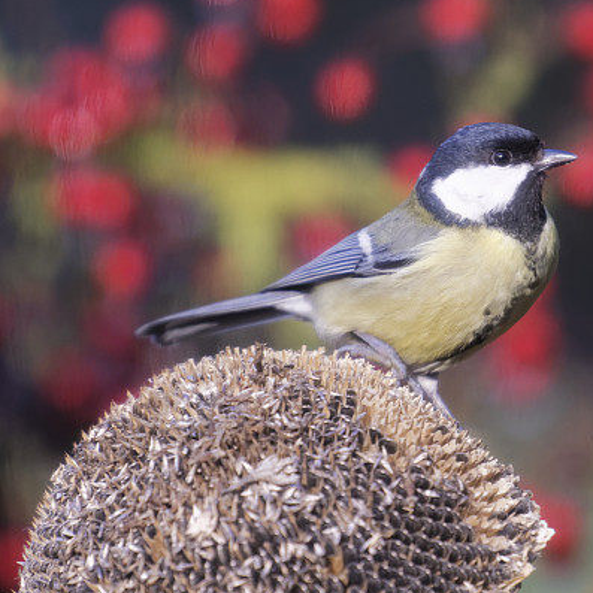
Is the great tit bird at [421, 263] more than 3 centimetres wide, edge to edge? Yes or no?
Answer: yes
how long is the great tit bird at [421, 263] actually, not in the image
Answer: 14.0 centimetres
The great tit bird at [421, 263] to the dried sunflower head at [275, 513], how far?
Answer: 12.5 centimetres
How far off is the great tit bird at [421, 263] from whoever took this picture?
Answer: 51.9 centimetres
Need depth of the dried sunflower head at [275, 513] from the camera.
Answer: 41.5 centimetres
